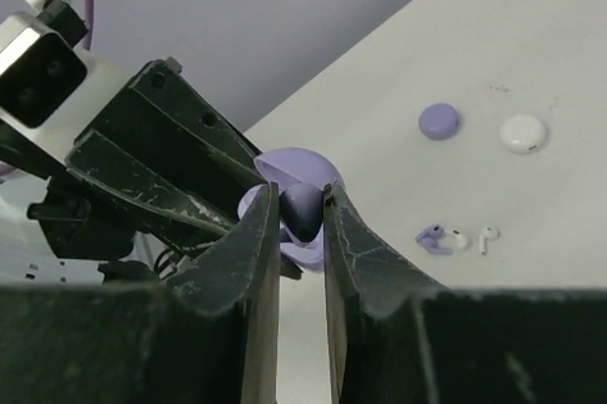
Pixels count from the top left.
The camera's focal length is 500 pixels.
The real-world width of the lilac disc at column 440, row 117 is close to 48 millimeters.
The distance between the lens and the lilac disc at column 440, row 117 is 621 millimeters.
